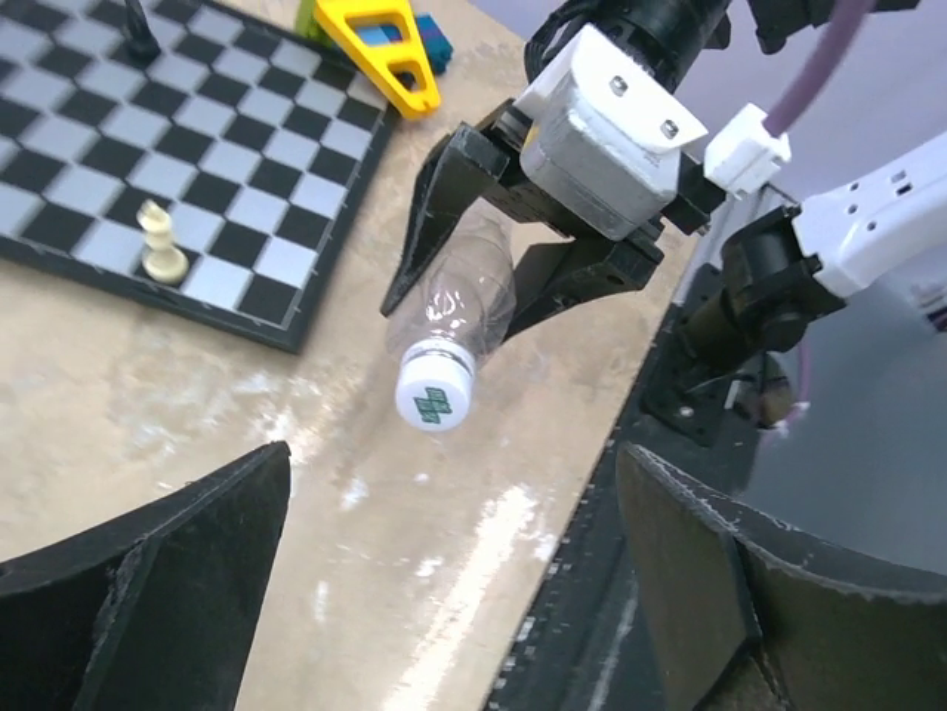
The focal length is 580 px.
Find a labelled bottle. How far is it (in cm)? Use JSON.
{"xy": [449, 325], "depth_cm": 24.2}
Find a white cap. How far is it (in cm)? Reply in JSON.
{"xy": [435, 378], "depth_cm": 21.6}
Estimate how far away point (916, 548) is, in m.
0.508
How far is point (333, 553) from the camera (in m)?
0.364
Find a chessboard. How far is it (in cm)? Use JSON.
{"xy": [252, 132], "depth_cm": 46.7}
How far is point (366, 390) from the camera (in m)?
0.421
